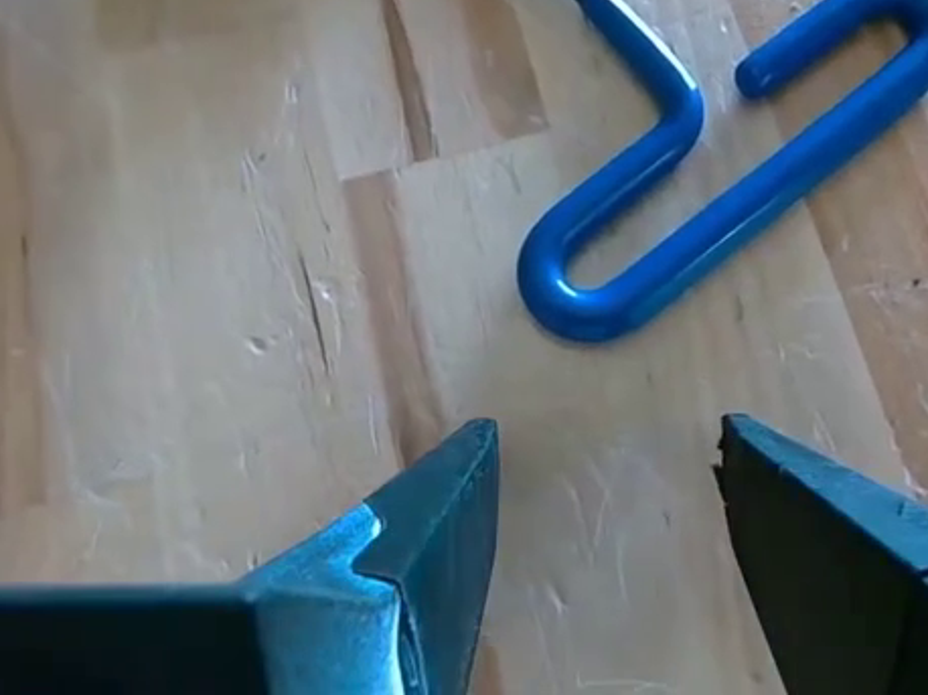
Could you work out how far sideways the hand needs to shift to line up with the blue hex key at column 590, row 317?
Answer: 4 mm to the left.
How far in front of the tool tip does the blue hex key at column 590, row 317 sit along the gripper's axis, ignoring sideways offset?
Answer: 18 mm.
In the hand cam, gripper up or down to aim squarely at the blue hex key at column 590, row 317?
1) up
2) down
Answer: 1) up
